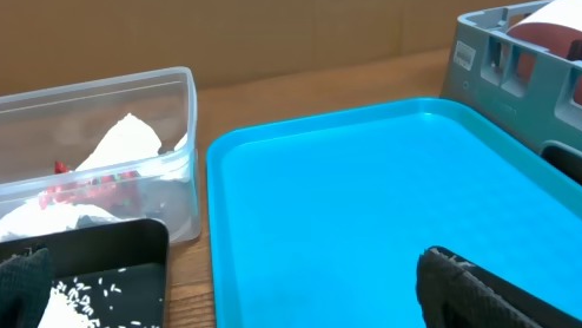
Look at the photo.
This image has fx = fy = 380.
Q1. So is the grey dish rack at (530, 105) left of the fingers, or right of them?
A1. right

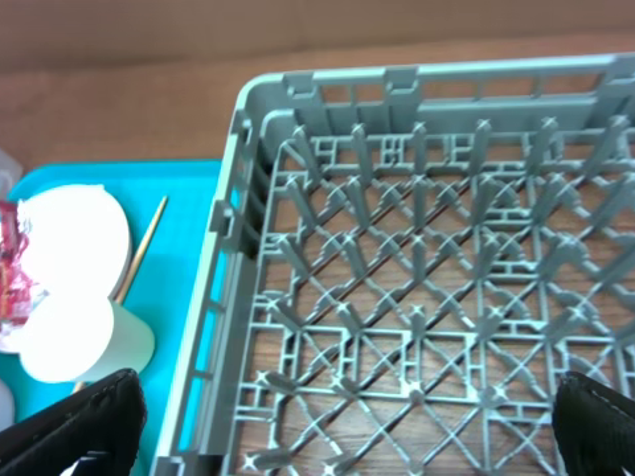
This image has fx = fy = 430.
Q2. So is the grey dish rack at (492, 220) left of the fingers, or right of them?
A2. right

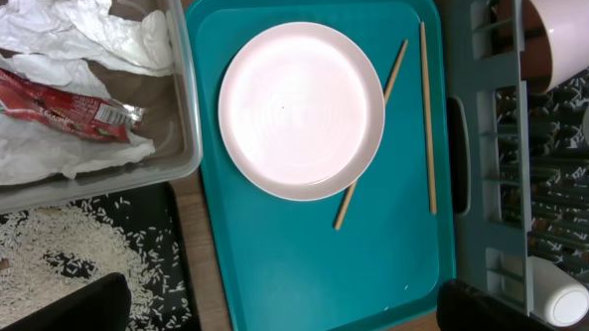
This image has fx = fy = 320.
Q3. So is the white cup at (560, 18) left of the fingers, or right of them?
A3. right

